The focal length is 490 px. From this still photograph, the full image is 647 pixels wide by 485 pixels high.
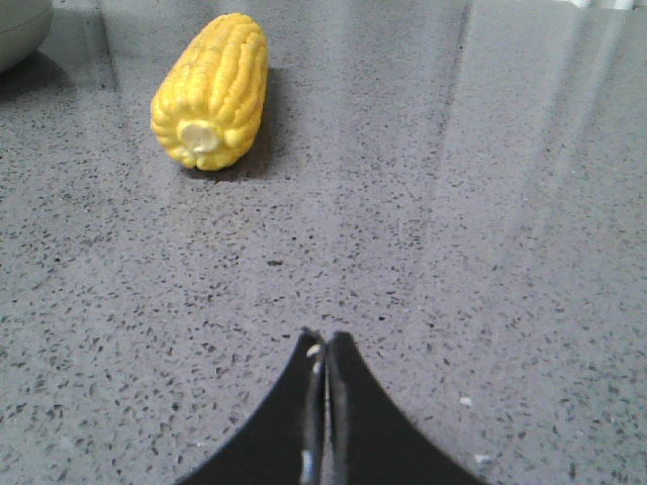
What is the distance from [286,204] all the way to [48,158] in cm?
12.9

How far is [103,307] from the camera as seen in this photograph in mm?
178

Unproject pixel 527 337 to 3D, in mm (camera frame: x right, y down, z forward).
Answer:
(70, 37, 176)

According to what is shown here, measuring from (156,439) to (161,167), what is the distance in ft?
0.498

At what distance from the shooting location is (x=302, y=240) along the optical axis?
0.701 feet

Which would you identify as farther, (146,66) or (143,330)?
(146,66)

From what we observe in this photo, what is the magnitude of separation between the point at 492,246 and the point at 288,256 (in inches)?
3.51

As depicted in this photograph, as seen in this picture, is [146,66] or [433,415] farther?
[146,66]

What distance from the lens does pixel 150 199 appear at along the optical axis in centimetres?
23.2

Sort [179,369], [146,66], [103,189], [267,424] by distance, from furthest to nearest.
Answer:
[146,66], [103,189], [179,369], [267,424]

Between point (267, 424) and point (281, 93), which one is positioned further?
point (281, 93)

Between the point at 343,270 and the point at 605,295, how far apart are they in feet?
0.337

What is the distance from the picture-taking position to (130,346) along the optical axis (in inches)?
6.49

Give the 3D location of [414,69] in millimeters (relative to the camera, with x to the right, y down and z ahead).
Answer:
(69, -128, 391)

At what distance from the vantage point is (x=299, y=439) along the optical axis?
6.9 centimetres

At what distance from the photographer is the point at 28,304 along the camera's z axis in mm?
178

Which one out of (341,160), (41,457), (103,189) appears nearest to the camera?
(41,457)

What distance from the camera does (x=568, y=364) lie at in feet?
0.550

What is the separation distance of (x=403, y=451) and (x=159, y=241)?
0.165 meters

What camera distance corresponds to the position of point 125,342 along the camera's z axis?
0.166 meters

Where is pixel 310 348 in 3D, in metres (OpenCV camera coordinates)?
(-0.003, 0.023, 0.096)

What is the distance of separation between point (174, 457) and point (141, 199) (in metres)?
0.130

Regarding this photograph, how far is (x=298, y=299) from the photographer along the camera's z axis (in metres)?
0.186
